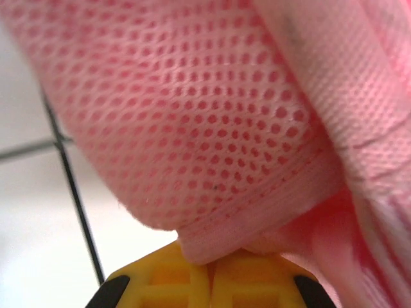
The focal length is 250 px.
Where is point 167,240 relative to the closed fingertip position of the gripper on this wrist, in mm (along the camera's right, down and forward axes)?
(-21, 12, 42)

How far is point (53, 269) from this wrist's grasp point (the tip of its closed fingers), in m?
0.095

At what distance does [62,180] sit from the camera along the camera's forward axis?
13.2 centimetres

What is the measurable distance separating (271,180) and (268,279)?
0.082 ft

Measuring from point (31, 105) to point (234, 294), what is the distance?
13.3 cm

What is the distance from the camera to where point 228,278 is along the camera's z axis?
0.202 ft

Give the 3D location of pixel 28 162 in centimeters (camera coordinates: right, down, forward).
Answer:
(-9.1, 0.4, 13.1)

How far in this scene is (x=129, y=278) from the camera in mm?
63

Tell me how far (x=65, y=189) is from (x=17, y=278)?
0.176 feet

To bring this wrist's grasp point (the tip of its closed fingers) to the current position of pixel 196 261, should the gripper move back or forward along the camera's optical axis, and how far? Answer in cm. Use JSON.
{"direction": "back", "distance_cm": 2.8}

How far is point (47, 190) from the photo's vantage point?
132 millimetres

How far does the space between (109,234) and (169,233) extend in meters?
0.032

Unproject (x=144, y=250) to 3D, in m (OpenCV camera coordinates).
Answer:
(-0.032, 0.051, 0.135)

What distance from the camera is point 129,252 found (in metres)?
0.135

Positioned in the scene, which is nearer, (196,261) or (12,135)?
(196,261)

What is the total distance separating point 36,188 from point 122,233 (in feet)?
0.166

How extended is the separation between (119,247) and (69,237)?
0.089 ft

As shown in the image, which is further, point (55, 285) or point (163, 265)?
point (55, 285)

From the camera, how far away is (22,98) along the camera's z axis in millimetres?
129

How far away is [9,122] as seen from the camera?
0.424 ft

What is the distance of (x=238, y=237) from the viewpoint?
6.4cm

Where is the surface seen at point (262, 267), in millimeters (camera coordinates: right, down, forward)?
(15, 29, 66)

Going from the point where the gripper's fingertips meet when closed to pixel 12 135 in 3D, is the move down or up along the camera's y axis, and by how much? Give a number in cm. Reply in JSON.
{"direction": "up", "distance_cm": 4.4}

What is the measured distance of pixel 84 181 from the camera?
0.132 m
